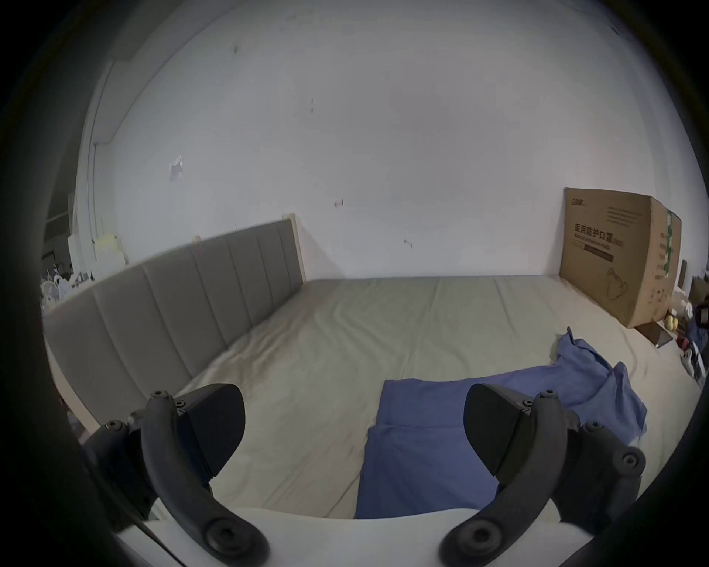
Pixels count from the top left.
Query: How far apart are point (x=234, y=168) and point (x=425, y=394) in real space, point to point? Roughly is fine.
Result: approx. 1.49 m
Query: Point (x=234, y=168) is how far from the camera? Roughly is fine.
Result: approx. 1.06 m
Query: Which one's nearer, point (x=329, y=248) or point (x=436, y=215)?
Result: point (x=436, y=215)
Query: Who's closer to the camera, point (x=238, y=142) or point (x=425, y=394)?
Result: point (x=425, y=394)
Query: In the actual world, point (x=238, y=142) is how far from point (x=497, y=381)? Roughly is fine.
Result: approx. 1.64 m
